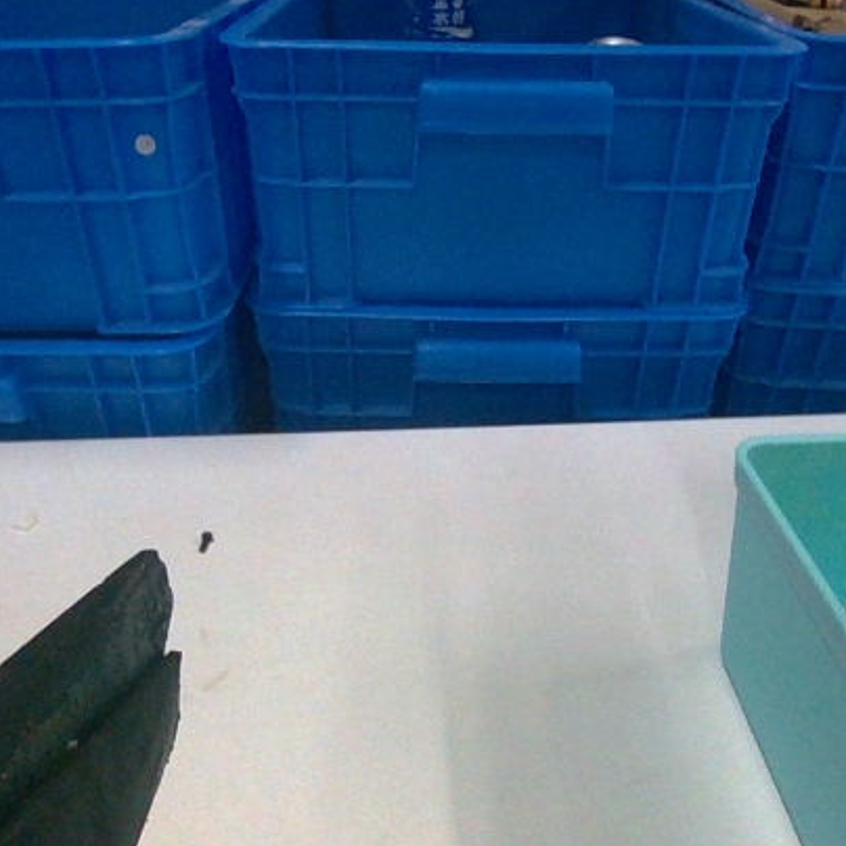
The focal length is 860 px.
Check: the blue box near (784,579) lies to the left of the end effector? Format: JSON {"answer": false}
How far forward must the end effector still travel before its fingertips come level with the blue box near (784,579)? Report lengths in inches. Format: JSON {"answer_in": 5.2}
